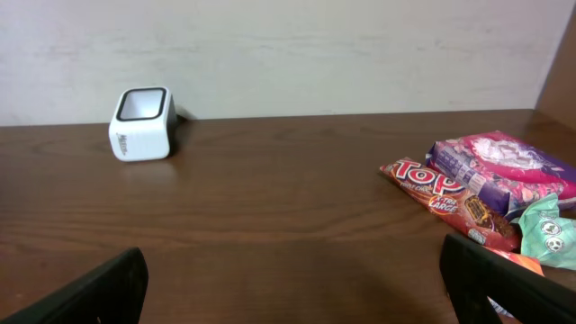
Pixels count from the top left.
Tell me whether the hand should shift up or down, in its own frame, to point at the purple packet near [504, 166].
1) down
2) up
1
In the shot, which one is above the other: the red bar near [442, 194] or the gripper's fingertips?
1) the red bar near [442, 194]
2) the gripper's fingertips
1
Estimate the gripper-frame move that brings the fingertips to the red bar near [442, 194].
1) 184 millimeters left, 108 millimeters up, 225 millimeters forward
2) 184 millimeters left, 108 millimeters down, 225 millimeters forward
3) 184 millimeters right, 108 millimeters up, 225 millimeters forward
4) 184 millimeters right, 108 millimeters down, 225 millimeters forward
4
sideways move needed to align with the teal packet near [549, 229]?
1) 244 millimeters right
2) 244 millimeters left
1
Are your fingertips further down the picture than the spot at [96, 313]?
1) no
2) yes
1
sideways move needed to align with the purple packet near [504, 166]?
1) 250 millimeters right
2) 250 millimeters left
1
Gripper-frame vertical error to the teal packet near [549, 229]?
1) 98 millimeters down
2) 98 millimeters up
1
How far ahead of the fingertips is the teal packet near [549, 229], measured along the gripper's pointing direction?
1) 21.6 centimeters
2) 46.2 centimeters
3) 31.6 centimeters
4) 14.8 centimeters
4
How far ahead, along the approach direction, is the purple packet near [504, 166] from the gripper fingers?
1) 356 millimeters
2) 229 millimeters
2
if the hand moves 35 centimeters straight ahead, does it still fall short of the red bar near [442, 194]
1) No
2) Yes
1
